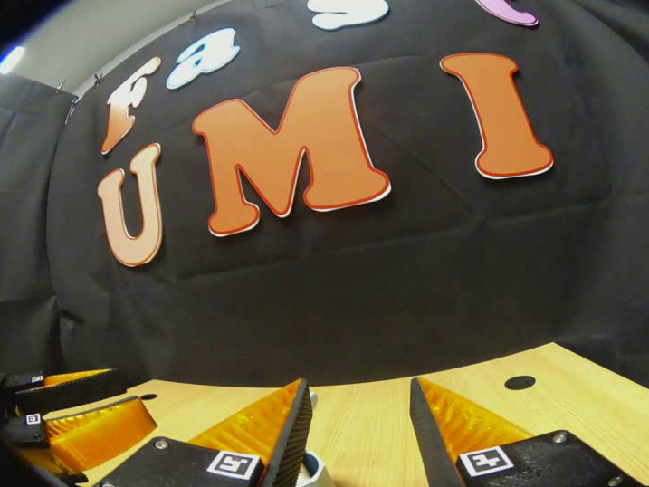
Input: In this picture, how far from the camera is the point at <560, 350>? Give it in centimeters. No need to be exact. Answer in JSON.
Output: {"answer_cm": 38}
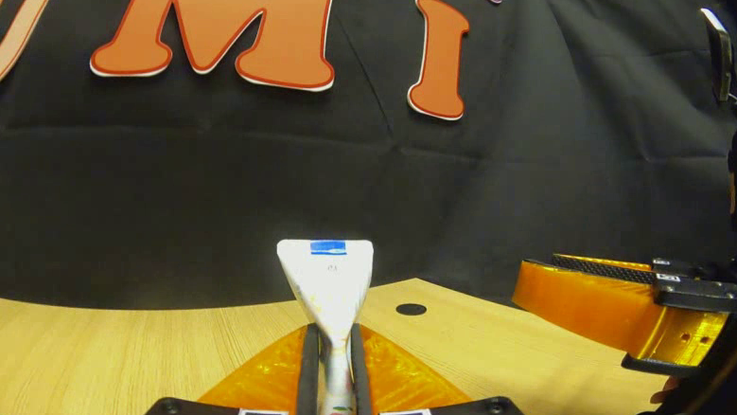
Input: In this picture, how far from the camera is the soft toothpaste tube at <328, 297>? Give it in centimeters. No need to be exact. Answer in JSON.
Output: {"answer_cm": 13}
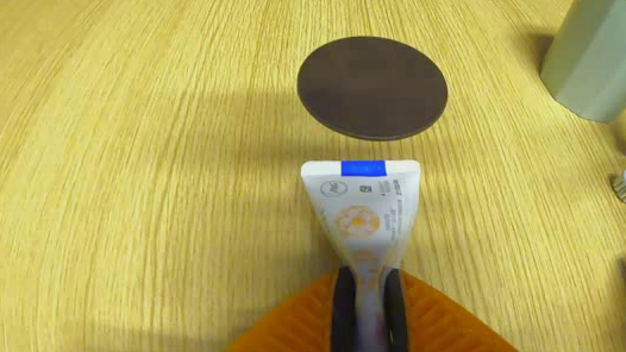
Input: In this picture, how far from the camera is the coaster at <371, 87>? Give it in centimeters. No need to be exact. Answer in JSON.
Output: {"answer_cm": 21}
